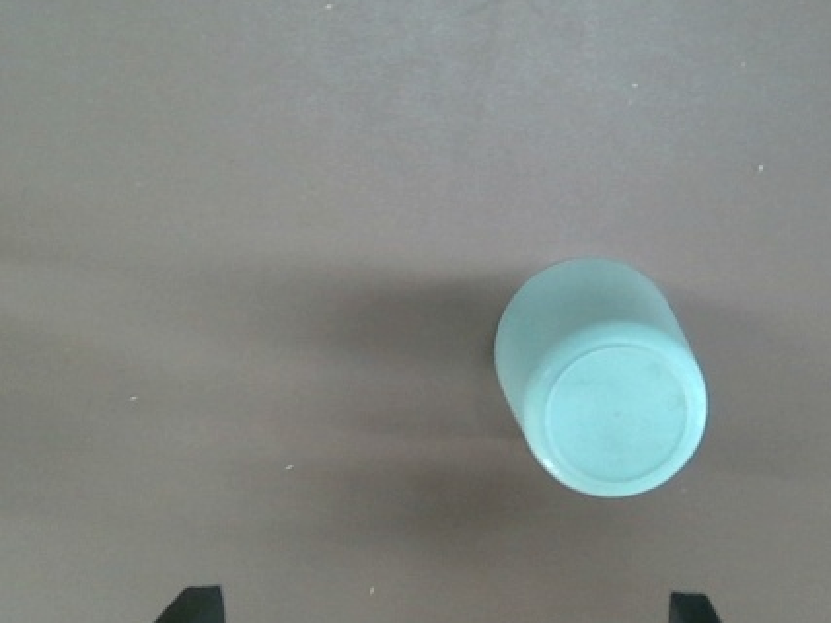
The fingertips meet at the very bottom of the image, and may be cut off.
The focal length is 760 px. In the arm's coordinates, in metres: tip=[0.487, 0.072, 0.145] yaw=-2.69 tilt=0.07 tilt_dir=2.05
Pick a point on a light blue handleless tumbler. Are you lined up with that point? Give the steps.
Light blue handleless tumbler: at (600, 376)
Spot straight below the gripper: (472, 412)
Offset right in the picture ≈ 0.040 m
Offset up in the picture ≈ 0.035 m
Picture right, in the arm's axes = (cos(yaw), sin(yaw)) = (cos(-2.69), sin(-2.69)) = (-0.900, -0.436)
Picture up, in the arm's axes = (-sin(yaw), cos(yaw)) = (0.436, -0.900)
Move = offset right × picture right + offset up × picture up = 0.040 × (-0.900, -0.436) + 0.035 × (0.436, -0.900) = (-0.021, -0.049) m
Target = tip + move = (0.487, 0.072) + (-0.021, -0.049) = (0.466, 0.023) m
Distance to move = √((-0.021)² + (-0.049)²) = 0.053 m
Lined up (within 0.02 m)? 0.053 ≥ 0.02, so no
